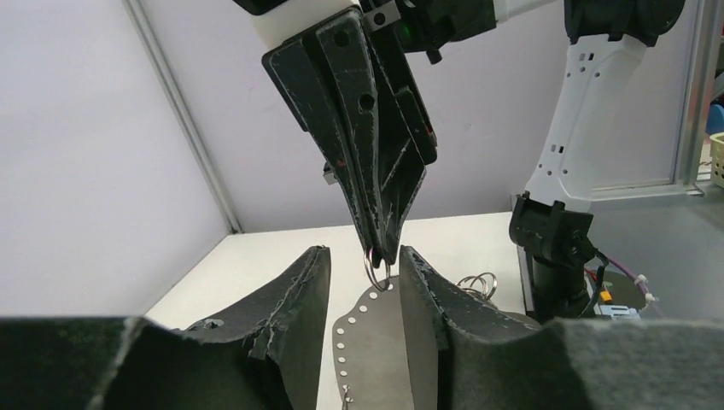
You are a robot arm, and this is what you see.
farther from lens, the point at (559, 38) or the point at (242, 96) ... point at (242, 96)
viewer distance to the point at (37, 285) (centimeters) ... 58.9
nearer to lens (the point at (414, 141) / the point at (157, 112)) ... point at (414, 141)
measured distance the point at (37, 285) to the point at (139, 149) (centimeters) ... 31.7
